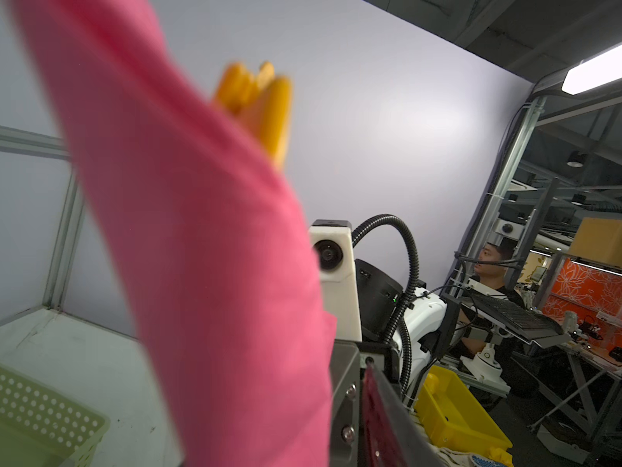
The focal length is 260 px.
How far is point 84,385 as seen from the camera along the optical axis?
526 millimetres

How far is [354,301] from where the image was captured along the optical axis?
7.33 inches

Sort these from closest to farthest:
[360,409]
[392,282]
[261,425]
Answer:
1. [261,425]
2. [360,409]
3. [392,282]

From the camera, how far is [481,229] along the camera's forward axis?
2.267ft

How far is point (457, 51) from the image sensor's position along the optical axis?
637 millimetres

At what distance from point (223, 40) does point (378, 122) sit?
415 mm

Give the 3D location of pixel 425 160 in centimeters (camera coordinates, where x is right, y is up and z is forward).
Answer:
(29.9, 17.9, 67.8)

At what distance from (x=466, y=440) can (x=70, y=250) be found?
3.732ft

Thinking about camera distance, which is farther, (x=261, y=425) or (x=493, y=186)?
(x=493, y=186)

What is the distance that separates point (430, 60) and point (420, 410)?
90.7 centimetres

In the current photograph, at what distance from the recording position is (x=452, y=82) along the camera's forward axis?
648mm

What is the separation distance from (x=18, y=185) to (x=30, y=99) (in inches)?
6.57

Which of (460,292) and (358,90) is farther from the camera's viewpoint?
(460,292)

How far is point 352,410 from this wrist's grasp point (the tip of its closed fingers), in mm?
75

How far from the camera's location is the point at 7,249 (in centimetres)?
57.6

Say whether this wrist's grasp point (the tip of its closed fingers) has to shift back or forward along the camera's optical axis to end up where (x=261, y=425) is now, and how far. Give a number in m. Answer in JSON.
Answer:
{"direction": "back", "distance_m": 0.029}

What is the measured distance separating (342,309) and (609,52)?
685mm

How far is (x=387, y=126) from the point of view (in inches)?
26.05

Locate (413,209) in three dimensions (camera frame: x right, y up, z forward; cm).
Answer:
(27.4, 5.9, 69.9)

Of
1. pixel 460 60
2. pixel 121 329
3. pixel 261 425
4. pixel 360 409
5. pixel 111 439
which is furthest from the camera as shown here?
pixel 121 329

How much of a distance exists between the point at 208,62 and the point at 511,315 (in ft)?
3.12

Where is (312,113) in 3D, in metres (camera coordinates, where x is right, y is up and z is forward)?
(0.004, 0.281, 0.653)

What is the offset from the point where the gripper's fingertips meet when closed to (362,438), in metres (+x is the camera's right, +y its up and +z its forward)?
(0.031, -0.066, 0.065)

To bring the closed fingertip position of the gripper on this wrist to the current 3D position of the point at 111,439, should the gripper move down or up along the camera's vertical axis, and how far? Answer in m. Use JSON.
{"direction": "down", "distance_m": 0.280}

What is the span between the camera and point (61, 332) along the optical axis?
24.45 inches

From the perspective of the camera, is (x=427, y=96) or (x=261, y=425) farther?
(x=427, y=96)

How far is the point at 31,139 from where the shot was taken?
1.736 ft
